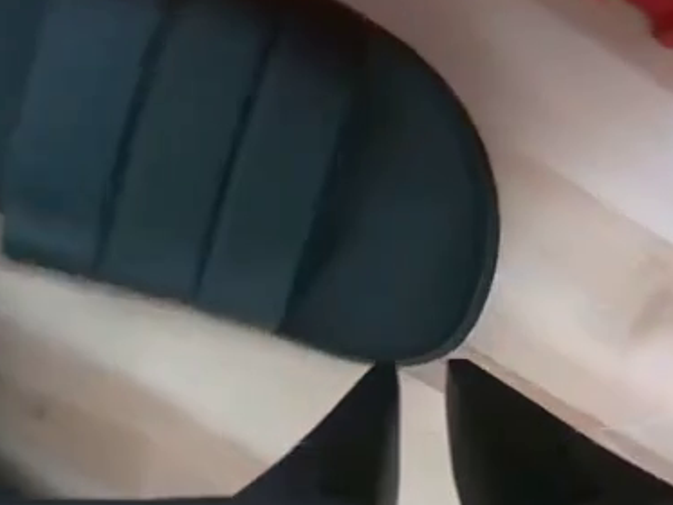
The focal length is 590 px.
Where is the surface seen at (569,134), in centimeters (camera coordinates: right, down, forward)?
(8.0, -4.0, 19.9)

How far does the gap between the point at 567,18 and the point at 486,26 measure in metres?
0.03

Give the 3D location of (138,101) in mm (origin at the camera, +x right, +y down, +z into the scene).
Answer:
(-46, -35, 141)

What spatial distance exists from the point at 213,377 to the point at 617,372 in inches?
5.73

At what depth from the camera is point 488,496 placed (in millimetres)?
78

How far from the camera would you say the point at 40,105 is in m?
0.14

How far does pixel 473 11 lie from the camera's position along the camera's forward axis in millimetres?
197

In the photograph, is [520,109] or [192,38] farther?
[520,109]

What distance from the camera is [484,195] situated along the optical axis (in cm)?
18.5

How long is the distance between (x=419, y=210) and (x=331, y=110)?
0.145 feet

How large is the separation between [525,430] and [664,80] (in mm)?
172

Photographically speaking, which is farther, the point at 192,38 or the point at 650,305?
the point at 650,305

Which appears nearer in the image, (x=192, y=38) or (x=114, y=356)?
(x=192, y=38)

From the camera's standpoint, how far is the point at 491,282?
0.631ft

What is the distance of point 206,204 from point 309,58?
46 mm

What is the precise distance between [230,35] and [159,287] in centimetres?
6.5

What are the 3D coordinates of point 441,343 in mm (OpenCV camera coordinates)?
(35, 31, 194)

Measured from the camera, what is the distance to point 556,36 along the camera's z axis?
0.20m

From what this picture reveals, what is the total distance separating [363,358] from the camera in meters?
0.19

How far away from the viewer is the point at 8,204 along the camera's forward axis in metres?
0.14

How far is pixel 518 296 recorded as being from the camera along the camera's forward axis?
7.99 inches
